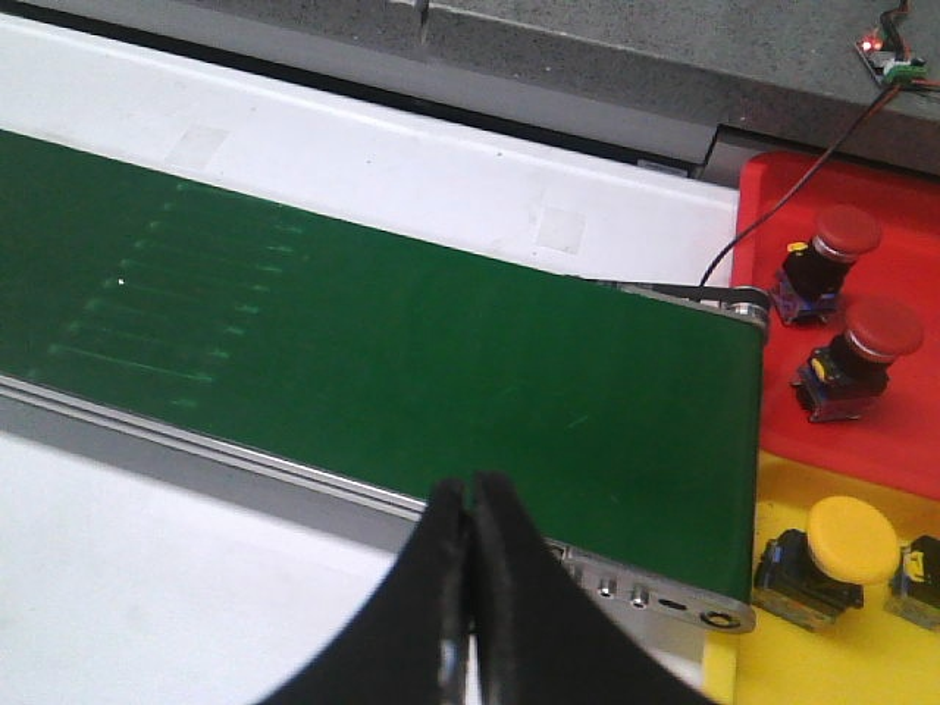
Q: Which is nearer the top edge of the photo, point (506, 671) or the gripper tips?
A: The gripper tips
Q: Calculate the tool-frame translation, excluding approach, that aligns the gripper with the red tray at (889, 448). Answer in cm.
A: Right: 23.7 centimeters and down: 13.6 centimeters
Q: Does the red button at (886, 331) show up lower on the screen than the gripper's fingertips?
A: No
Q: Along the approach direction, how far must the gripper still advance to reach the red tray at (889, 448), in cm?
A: 27.2 centimeters
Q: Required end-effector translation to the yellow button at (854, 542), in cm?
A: Right: 15.7 centimeters, down: 11.6 centimeters and forward: 15.7 centimeters
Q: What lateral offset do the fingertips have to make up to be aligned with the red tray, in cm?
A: Right: 23.7 centimeters
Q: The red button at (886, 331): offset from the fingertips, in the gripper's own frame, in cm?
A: Right: 20.9 centimeters, down: 5.7 centimeters and forward: 25.1 centimeters
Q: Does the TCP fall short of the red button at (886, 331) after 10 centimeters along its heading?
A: Yes
